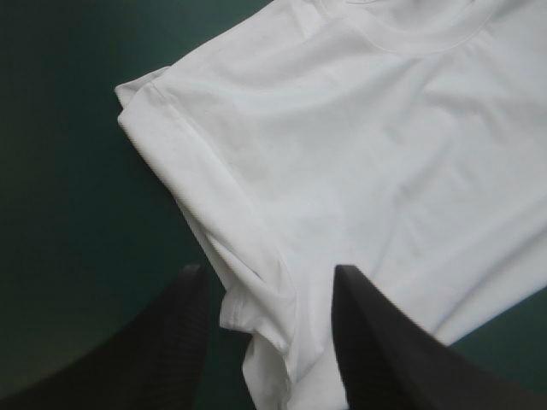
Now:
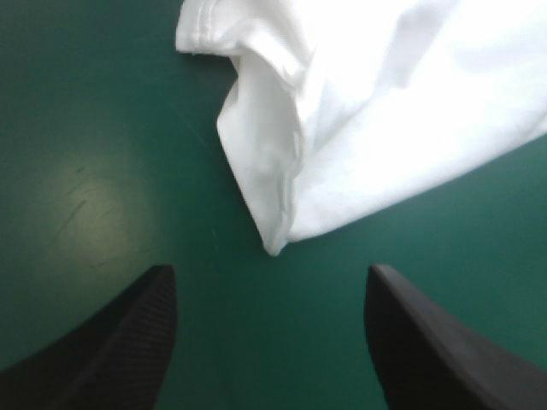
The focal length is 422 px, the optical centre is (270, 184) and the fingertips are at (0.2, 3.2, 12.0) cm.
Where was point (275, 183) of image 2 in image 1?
[276, 403]
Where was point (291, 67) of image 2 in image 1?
[281, 344]
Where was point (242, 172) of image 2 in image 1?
[256, 396]
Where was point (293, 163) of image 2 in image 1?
[286, 393]
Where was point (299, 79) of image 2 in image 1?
[286, 350]
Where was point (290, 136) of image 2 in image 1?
[283, 377]
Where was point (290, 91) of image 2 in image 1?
[281, 356]
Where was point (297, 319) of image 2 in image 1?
out of view
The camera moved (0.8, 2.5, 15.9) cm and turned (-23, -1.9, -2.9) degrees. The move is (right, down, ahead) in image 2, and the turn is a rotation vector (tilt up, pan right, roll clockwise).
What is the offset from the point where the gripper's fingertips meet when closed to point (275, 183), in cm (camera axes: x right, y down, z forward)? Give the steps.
Match in image 1: (276, 403)
Lens distortion: small
Without the rotation = (276, 403) rotated by (23, 1.9, 2.9) degrees = (283, 217)
Disparity in y = 217 - 183 = 34 px
Pixels from centre = 217 - 184 = 33 px
Depth = (focal length * move down - pixels from centre * move ahead) / disparity = (422 * 2.5 - 33 * 15.9) / 34 = (1055 - 524.7) / 34 = 530.3 / 34 = 15.6 cm
Right of the camera = (x - centre x) * depth / focal length = (275 - 270) * 15.6 / 422 = 0.2 cm
Down from the camera = (y - centre y) * depth / focal length = (183 - 184) * 15.6 / 422 = 0.0 cm
Offset = (right, down, depth) - fingertips = (0.2, 0.0, 15.6) - (0.2, 3.2, 12.0) = (0.0, -3.2, 3.6) cm
Would the fingertips close on that exact spot? no
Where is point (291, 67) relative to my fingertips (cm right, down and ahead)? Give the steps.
Match in image 1: (281, 344)
Lens distortion: small
Without the rotation = (281, 344) rotated by (23, 1.9, 2.9) degrees = (291, 168)
Disparity in y = 168 - 67 = 101 px
Pixels from centre = 168 - 184 = -16 px
Depth = (focal length * move down - pixels from centre * move ahead) / disparity = (422 * 2.5 - (-16) * 15.9) / 101 = (1055 - (-254.4)) / 101 = 1309.4 / 101 = 13.0 cm
Right of the camera = (x - centre x) * depth / focal length = (291 - 270) * 13.0 / 422 = 0.6 cm
Down from the camera = (y - centre y) * depth / focal length = (67 - 184) * 13.0 / 422 = -3.6 cm
Offset = (right, down, depth) - fingertips = (0.6, -3.6, 13.0) - (0.2, 3.2, 12.0) = (0.4, -6.8, 1.0) cm
Would the fingertips close on that exact spot? no
